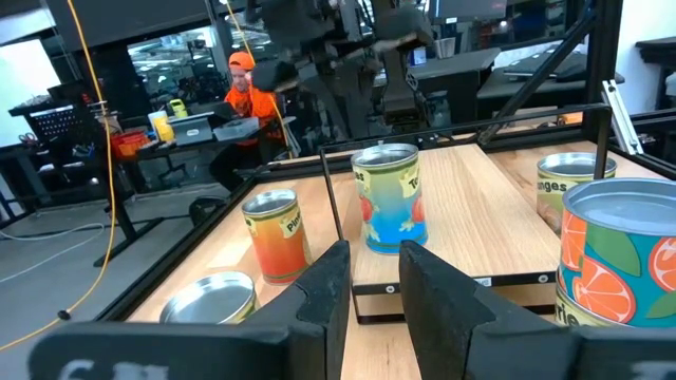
- how much do we shift the wrist sideways to center the fingers on the grey lid at (627, 205)
A rough figure will do. Reply in plain English.
- Best guess: 6 inches right.
- How far does the camera sit from the can at (386, 167)? A rough figure will do. Reply in plain English.
- The can at (386, 167) sits about 12 inches away.
- Along the approach direction, how far is the grey lid at (627, 205) past the fingertips? A rough figure will do. Reply in plain English.
- Roughly 3 inches.
- Is the closest approach of the TCP's axis to the can at (386, 167) within 0.91 inches?
- nope
